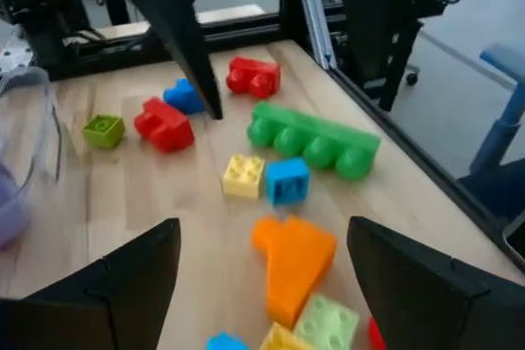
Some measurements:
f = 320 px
Input: Using a depth slice that isolates whichever of the small red block at <161, 125> and the orange plastic block at <297, 245> is nearer, would the slice contain the orange plastic block at <297, 245>? Return JSON.
Output: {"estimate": "yes"}
Input: Does the small red block at <161, 125> miss out on being the more distant of it and the orange plastic block at <297, 245> from the lens? Return JSON.
Output: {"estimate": "no"}
Input: If the orange plastic block at <297, 245> were knocked directly away from the small red block at <161, 125>, would it slide toward the left or right edge of the picture? Return JSON.
Output: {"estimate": "right"}
Input: In top-left-origin pixel coordinates, is the y of the orange plastic block at <297, 245> minus the y of the green block at <335, 146> negative or positive? Return JSON.
Output: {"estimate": "positive"}
Input: An arrow in the image starts at the green block at <335, 146> and ends at the small red block at <161, 125>. Ignoring vertical movement, which way does it point, right or left? Return JSON.
Output: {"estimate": "left"}
